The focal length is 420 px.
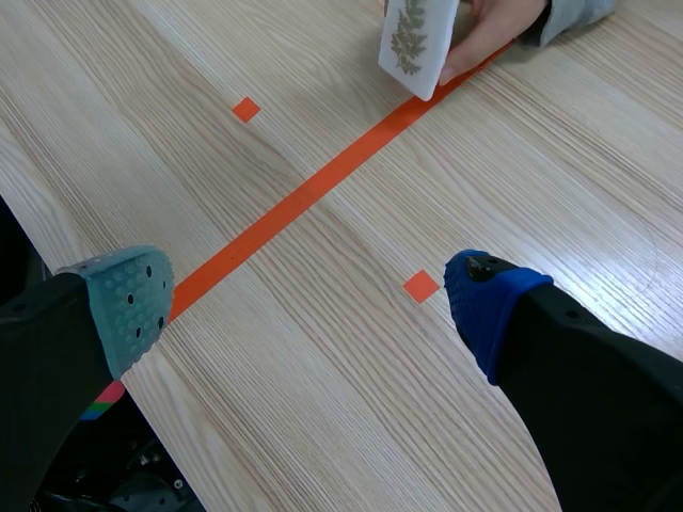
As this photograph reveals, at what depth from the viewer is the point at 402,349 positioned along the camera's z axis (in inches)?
11.72

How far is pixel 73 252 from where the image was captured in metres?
0.336

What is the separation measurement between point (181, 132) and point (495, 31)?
27.7 cm

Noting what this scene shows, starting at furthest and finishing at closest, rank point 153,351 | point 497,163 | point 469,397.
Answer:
1. point 497,163
2. point 153,351
3. point 469,397

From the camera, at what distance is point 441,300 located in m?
0.307

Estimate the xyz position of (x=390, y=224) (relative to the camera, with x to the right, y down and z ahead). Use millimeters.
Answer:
(33, -23, 328)

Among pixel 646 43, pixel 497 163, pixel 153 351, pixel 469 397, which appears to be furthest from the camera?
pixel 646 43

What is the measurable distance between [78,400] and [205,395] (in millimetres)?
217

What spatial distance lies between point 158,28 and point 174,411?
36.0 cm

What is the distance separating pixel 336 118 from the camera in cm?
36.2

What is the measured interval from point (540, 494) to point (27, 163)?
0.481 m

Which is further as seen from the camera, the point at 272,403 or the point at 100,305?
the point at 272,403

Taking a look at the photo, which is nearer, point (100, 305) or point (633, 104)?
point (100, 305)

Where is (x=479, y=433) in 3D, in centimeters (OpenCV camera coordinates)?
(8.8, 12.0, 27.7)

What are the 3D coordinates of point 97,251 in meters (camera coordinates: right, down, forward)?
(-0.203, -0.002, 0.335)

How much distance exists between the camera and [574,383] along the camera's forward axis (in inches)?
2.97

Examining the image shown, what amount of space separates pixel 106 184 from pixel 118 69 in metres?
0.123

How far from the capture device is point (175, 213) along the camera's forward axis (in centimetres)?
34.1

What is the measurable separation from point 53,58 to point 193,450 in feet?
1.288

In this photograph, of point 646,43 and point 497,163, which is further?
point 646,43

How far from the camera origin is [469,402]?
0.284 meters

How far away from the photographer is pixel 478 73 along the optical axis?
1.213 ft

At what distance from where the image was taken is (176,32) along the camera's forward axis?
40.5 cm
